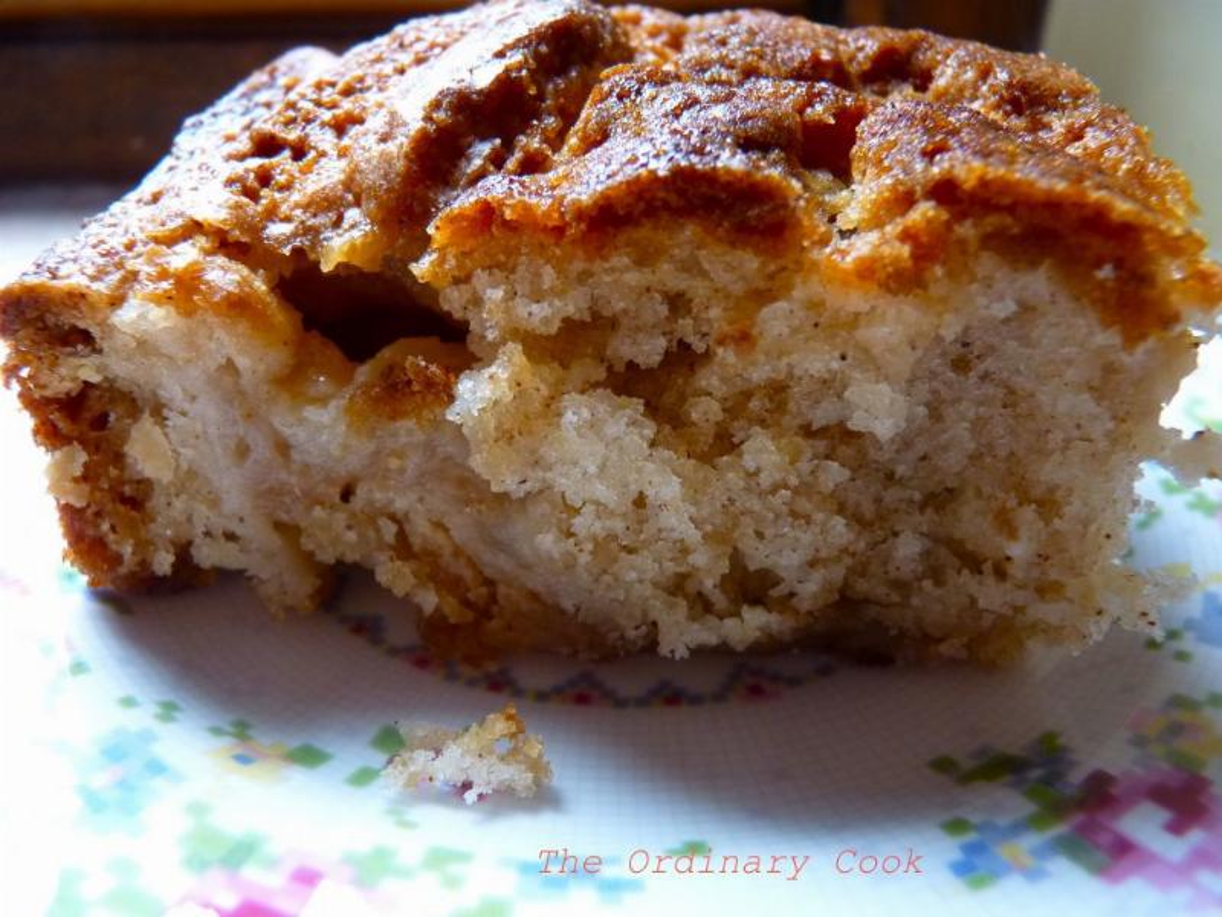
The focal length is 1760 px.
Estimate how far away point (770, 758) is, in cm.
14.0
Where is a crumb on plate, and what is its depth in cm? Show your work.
Pixel: (472, 757)
Edges: (391, 758), (544, 757)
Apparent span = √((544 - 391)² + (758 - 757)²) = 153 px
Physical span ≈ 1.2 cm
Depth = focal length · physical span / apparent span = 1760 · 1.2 / 153 = 13.8 cm
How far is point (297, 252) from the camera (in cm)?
14.5
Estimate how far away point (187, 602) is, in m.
0.156
